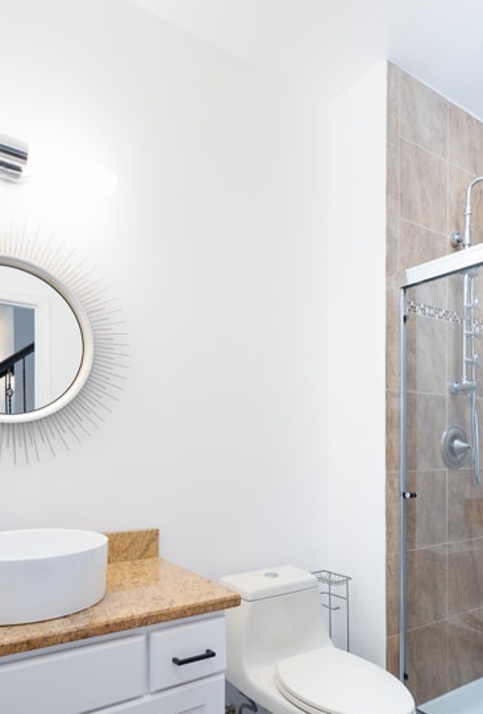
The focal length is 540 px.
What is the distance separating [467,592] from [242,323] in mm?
1381

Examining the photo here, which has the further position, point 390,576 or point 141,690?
point 390,576

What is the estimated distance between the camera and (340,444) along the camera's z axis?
230 centimetres

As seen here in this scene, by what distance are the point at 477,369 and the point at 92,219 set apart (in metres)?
1.51

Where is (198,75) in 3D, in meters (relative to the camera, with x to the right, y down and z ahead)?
(-0.16, -1.06, 2.14)

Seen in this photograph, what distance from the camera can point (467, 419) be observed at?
2.06m

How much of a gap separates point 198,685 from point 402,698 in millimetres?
606

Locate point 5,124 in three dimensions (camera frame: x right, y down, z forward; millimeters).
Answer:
(-719, -706, 1737)

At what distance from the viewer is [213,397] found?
6.67 ft

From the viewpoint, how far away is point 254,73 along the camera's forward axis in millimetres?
2304

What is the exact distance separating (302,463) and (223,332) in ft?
2.15

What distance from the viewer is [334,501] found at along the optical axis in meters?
2.29

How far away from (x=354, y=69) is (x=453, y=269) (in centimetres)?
97

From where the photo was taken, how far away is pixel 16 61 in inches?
69.8

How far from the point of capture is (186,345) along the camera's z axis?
199 centimetres

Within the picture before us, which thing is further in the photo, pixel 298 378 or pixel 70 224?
pixel 298 378

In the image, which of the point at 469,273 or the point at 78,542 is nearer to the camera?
the point at 78,542

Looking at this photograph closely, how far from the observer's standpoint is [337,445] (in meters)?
2.31

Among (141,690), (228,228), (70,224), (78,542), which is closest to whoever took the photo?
(141,690)

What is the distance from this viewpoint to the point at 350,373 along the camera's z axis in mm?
2281

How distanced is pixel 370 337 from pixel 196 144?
1.01 metres

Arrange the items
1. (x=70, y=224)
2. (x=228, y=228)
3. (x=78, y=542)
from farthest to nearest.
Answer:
(x=228, y=228) → (x=70, y=224) → (x=78, y=542)

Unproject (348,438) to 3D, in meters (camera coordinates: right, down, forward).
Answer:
(0.46, 0.35, 2.26)
